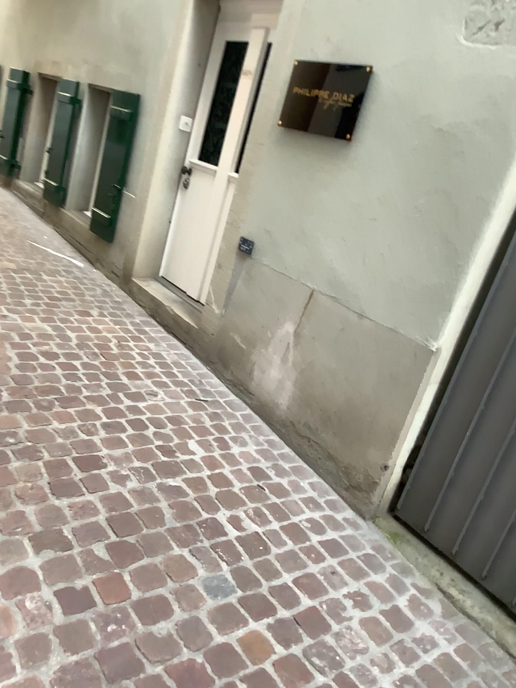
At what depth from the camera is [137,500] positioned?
1988mm

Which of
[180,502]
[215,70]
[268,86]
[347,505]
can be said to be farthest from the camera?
[215,70]

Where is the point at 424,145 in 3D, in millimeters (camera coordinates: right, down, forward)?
(637, -728, 2168)

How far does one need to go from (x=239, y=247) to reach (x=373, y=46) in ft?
3.73

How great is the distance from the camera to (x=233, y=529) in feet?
6.57

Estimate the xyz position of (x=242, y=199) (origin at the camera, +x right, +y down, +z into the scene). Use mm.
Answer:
(-79, -709, 2938)

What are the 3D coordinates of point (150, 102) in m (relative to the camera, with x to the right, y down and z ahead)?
(-0.72, -1.58, 3.85)

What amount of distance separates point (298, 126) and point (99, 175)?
2.00 metres

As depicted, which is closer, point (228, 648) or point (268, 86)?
point (228, 648)

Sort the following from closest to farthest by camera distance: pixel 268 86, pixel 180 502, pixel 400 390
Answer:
1. pixel 180 502
2. pixel 400 390
3. pixel 268 86

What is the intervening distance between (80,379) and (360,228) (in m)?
1.44

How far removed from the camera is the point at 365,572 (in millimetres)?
1997

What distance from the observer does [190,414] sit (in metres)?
2.69

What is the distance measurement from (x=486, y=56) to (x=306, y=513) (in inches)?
70.5

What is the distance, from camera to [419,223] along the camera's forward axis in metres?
2.19

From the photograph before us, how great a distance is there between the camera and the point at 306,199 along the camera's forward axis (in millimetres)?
2666

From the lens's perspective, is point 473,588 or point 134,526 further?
point 473,588

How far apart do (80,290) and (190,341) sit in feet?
3.17

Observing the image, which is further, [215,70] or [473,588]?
[215,70]

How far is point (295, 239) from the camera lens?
2.71 meters

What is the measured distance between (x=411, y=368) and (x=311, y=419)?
58cm

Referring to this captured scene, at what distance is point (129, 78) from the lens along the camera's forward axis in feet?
13.4

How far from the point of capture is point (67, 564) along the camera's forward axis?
5.35ft
